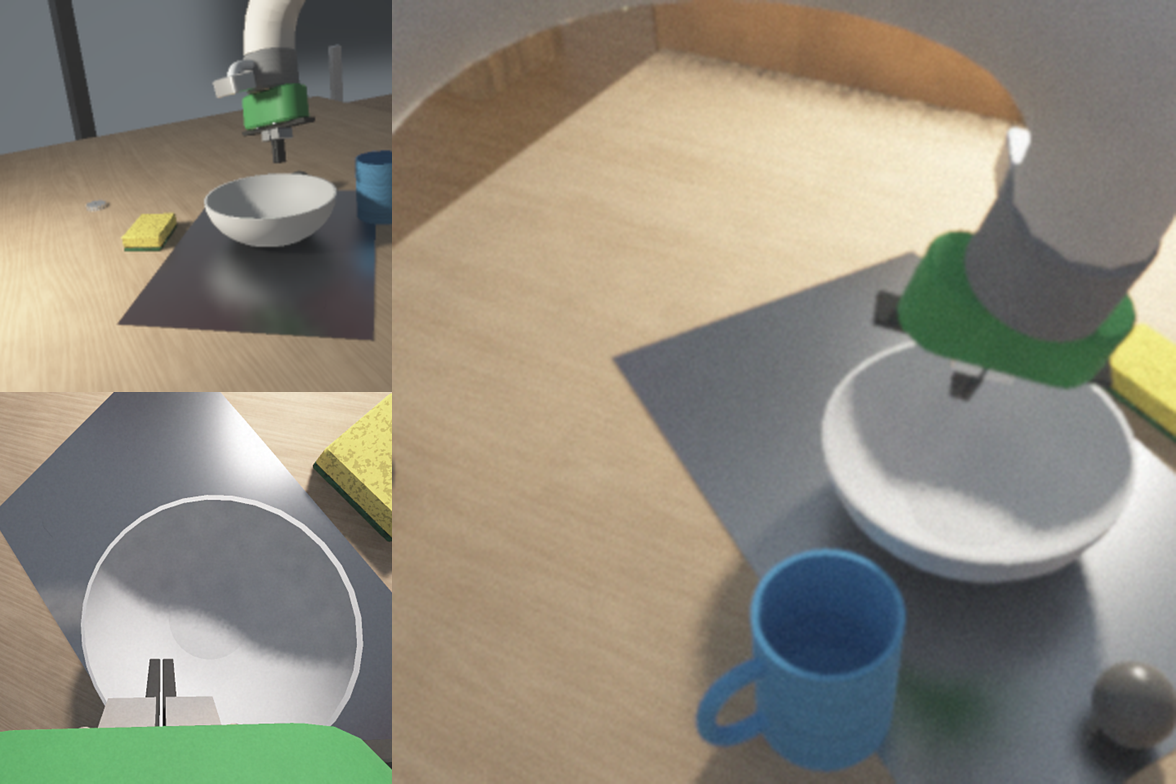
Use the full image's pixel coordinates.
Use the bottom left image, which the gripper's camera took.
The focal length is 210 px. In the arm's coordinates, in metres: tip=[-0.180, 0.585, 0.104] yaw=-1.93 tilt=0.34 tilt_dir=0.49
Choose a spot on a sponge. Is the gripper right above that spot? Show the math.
Sponge: at (385, 469)
Going straight down, the gripper lands at: (190, 629)
Offset right in the image ≈ 0.145 m
Offset up in the image ≈ 0.126 m
Image right, in the arm's axes = (cos(yaw), sin(yaw)) = (cos(-1.93), sin(-1.93)) = (-0.352, -0.936)
Image up, in the arm's axes = (-sin(yaw), cos(yaw)) = (0.936, -0.352)
Move = offset right × image right + offset up × image up = 0.145 × (-0.352, -0.936) + 0.126 × (0.936, -0.352) = (0.067, -0.180) m
Target = tip + move = (-0.180, 0.585) + (0.067, -0.180) = (-0.113, 0.405) m
Distance to move = √(0.067² + (-0.180)²) = 0.192 m
Lined up (within 0.02 m)? 0.192 ≥ 0.02, so no
